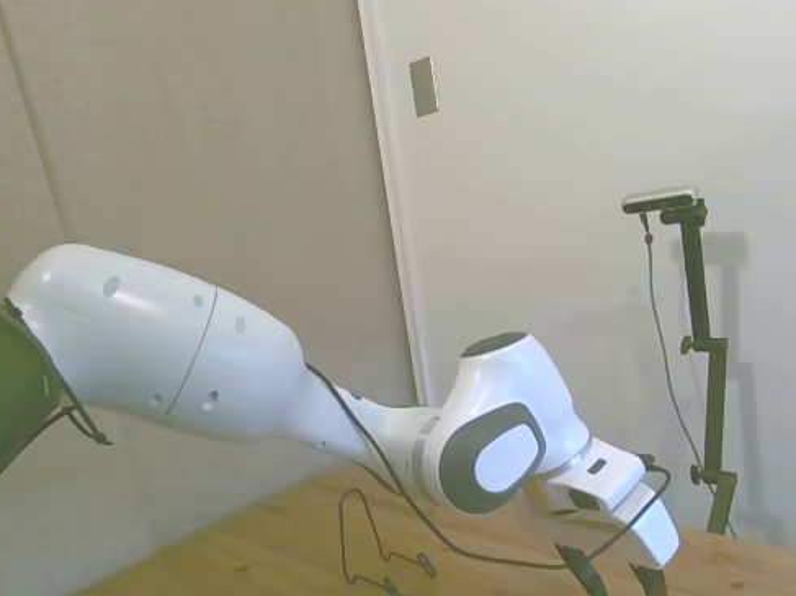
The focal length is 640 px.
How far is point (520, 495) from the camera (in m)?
0.71
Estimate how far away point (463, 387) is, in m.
0.58
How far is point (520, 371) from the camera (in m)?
0.58
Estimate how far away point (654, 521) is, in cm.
59.0
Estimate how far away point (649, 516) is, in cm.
58.8
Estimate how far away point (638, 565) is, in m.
0.64
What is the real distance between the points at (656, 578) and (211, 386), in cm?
46.9
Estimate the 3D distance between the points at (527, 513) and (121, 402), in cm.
44.9
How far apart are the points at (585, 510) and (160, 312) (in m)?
0.41
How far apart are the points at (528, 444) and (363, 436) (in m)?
0.16
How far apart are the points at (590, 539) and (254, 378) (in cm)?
38.9
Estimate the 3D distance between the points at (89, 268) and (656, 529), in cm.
49.8
